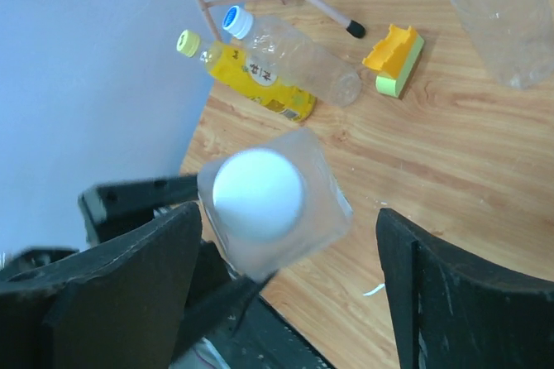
Where, right or left, would the yellow cap at (189, 40) be in a top-bottom flipped copy of the picture? -> Left.
Which way should the gripper drift, right or left, to bump into the yellow cap at (189, 40)? -> Left.
